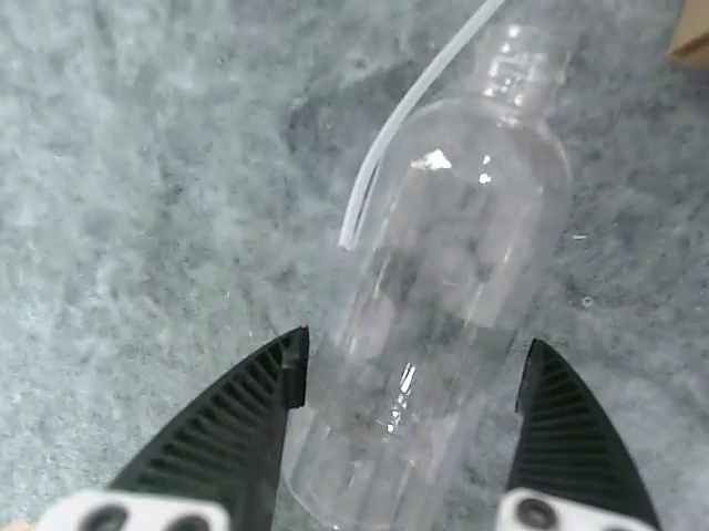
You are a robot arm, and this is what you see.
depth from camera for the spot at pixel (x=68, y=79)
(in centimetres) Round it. 17
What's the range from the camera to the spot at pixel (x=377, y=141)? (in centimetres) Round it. 16
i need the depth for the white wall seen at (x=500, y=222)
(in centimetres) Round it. can't see any white wall
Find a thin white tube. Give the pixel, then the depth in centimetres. (x=396, y=118), 15 centimeters
